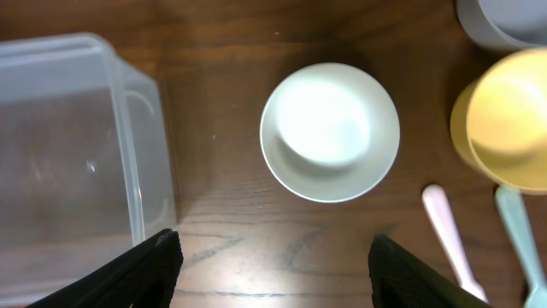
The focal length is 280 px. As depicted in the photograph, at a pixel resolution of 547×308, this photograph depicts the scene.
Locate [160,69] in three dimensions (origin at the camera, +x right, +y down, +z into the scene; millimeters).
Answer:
(-117, -88, 291)

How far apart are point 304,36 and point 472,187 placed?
0.230m

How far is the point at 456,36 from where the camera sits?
27.4cm

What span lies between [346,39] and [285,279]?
0.257 meters

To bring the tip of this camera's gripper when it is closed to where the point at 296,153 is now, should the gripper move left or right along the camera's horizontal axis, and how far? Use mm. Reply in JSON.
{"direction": "right", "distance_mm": 26}

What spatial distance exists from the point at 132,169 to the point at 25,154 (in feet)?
0.672

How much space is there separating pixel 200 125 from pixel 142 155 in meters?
0.065

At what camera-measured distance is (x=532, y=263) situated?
275 mm

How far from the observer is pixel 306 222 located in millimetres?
290

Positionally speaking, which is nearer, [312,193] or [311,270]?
[312,193]

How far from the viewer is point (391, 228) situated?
11.25 inches

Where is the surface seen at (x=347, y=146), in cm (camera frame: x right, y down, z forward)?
(7.8, -0.6, 28.2)

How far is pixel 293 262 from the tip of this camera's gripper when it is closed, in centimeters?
21.5

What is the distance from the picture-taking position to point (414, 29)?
0.276m

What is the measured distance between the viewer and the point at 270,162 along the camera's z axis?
24.5cm

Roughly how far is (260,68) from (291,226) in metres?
0.167

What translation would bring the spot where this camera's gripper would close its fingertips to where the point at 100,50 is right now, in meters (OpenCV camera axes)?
(-0.119, -0.107, 0.097)

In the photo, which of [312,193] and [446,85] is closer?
[312,193]

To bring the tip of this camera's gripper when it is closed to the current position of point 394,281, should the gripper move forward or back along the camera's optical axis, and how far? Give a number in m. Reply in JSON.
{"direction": "back", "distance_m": 0.023}

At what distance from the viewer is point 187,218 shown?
0.297m

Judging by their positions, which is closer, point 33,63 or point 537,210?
point 33,63

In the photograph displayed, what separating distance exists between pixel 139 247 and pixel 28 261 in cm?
34.1

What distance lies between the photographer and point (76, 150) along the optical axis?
0.299 meters

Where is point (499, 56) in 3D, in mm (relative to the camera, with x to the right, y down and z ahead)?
(227, -96, 273)

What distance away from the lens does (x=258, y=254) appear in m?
0.294
